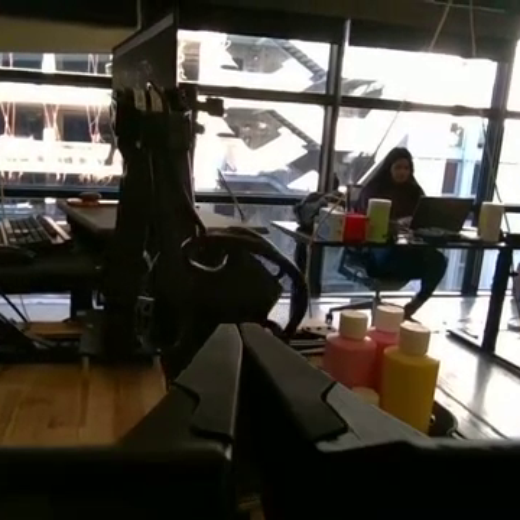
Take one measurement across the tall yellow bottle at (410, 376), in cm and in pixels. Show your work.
Real span ≈ 4.8 cm
Opposite edges: (383, 372), (437, 380)
Span in pixels = √((437 − 383)² + (380 − 372)²) = 55 px
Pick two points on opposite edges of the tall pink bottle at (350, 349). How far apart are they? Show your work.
Real span ≈ 4.6 cm
Opposite edges: (325, 349), (374, 349)
Span in pixels = 374 − 325 = 49 px
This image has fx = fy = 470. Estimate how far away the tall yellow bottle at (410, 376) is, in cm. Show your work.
Depth = focal length × real span / span in pixels = 470 × 4.8 / 55 = 41.0 cm
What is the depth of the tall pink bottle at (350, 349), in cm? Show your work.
Depth = focal length × real span / span in pixels = 470 × 4.6 / 49 = 44.1 cm
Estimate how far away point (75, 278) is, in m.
1.03
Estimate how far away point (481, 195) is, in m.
3.98
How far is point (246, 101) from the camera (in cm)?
354.5
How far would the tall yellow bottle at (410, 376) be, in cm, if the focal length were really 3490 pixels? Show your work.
Depth = focal length × real span / span in pixels = 3490 × 4.8 / 55 = 304.6 cm
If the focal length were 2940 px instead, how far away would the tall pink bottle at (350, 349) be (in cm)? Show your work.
Depth = focal length × real span / span in pixels = 2940 × 4.6 / 49 = 276.0 cm
